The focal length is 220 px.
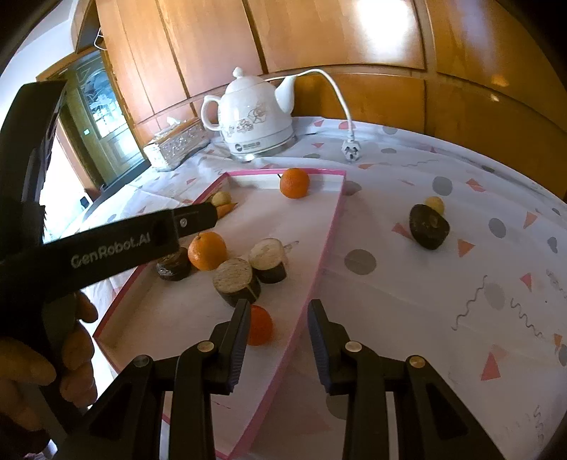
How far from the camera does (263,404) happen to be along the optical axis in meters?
0.110

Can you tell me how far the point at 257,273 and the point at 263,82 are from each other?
379 mm

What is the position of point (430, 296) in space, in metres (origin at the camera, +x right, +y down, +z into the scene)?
(0.131, 0.043, 0.153)

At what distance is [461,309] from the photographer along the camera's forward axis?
0.444ft

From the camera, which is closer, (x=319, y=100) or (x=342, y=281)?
(x=342, y=281)

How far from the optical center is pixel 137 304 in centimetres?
20.7

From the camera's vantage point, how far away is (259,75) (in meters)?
0.438

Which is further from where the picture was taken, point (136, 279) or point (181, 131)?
point (181, 131)

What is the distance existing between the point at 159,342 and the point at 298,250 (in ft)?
0.544

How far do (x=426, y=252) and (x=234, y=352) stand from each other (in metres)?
0.198

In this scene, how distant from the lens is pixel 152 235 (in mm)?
74

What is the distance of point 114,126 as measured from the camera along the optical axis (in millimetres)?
2594

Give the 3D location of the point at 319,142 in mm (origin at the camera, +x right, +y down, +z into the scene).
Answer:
(82, -210, 401)

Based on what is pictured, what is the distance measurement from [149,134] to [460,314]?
4.773 ft

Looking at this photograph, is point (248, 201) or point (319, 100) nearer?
point (248, 201)

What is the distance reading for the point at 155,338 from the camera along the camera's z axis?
17.5cm

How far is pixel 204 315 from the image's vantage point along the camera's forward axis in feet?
0.607

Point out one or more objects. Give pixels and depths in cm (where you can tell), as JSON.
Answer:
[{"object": "small red-orange fruit", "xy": [260, 325], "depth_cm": 14.5}, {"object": "pink-rimmed white tray", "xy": [329, 226]}, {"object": "small yellow fruit", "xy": [434, 203], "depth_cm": 20.3}, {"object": "white floral electric kettle", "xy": [255, 117], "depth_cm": 35.0}, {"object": "dark avocado-like fruit", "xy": [428, 226], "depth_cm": 17.8}, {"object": "silver tissue box", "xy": [177, 145], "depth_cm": 51.0}]
